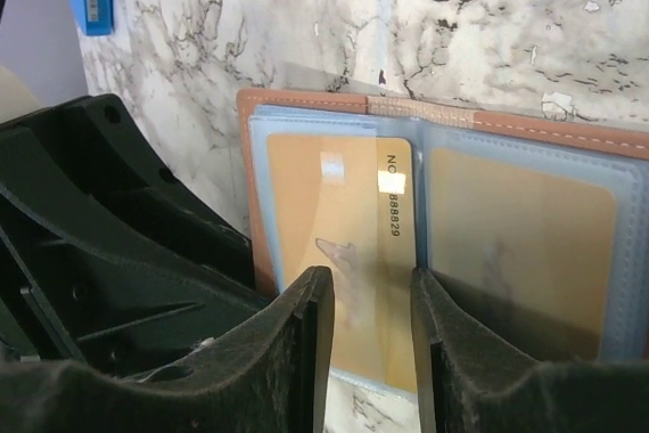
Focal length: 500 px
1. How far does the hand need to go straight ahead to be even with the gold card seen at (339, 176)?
0.027 m.
